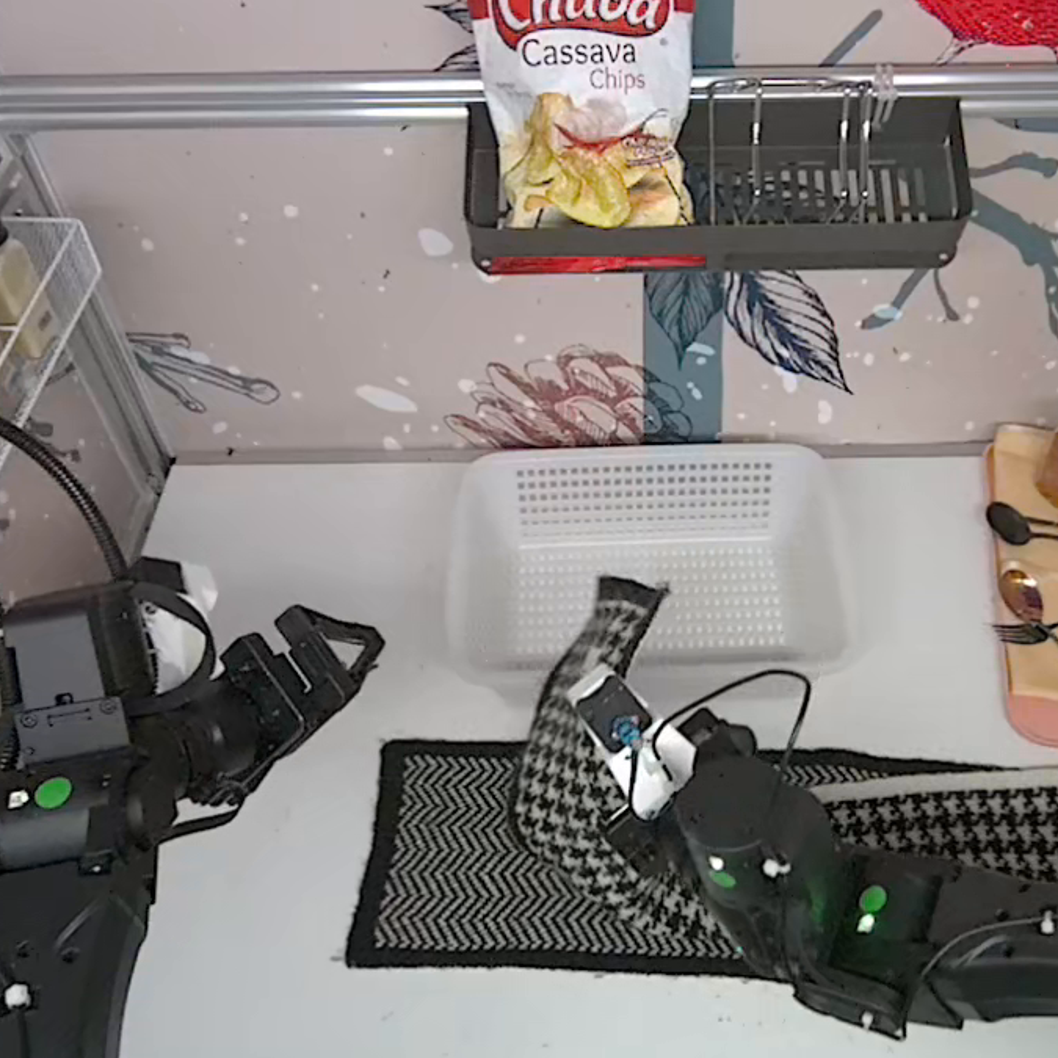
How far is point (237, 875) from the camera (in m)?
0.934
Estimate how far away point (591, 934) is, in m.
0.892
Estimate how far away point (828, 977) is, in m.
0.580
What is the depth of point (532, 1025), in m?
0.862
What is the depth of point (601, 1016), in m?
0.862
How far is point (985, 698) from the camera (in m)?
1.039
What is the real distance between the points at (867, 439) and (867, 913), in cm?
77.0
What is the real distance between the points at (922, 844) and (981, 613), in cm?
26.2
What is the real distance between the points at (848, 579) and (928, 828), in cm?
21.9
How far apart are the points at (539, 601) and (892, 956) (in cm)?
60.5
